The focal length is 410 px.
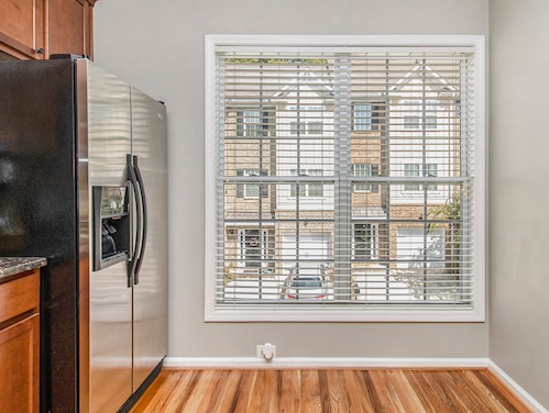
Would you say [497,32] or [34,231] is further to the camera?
[497,32]

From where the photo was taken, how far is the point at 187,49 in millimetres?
2792

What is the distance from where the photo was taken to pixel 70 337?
5.95 feet

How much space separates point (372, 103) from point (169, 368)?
2269 millimetres

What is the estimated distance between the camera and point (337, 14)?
2.76 meters

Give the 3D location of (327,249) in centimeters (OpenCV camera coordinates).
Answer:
(37, 30, 288)

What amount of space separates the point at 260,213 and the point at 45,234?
4.57 ft

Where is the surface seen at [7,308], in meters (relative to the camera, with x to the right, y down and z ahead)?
(-1.03, 0.39, 1.64)

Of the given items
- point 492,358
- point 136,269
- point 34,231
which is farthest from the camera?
point 492,358

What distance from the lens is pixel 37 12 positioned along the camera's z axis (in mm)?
2137

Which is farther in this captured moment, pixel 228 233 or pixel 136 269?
pixel 228 233

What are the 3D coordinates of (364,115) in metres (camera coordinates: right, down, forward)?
(0.63, -0.63, 2.83)

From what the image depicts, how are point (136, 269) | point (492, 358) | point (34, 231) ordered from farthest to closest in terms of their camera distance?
point (492, 358), point (136, 269), point (34, 231)

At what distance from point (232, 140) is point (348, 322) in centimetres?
148

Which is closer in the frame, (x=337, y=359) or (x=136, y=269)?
(x=136, y=269)

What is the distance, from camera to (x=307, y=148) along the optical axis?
2.85 metres

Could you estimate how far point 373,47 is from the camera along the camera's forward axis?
279cm

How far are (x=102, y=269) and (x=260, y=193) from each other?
1.23 metres

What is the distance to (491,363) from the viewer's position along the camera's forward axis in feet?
9.02

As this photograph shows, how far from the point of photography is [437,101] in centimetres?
281

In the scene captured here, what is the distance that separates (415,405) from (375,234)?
1076mm

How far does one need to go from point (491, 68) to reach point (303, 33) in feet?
4.21

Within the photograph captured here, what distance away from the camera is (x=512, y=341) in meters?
2.48
